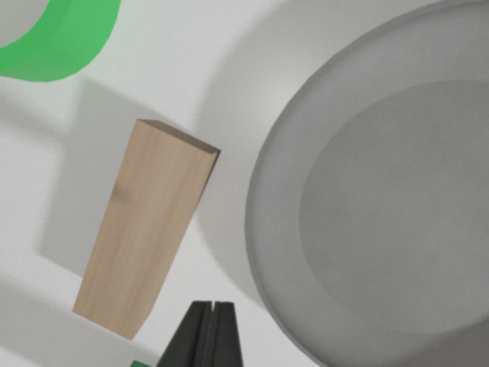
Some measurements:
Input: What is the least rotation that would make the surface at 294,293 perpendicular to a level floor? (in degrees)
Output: 64
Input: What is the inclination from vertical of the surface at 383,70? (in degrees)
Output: 67
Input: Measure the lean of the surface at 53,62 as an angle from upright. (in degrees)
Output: 0
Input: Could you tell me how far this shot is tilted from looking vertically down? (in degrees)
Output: 14
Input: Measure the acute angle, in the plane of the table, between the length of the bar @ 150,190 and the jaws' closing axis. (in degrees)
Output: 67
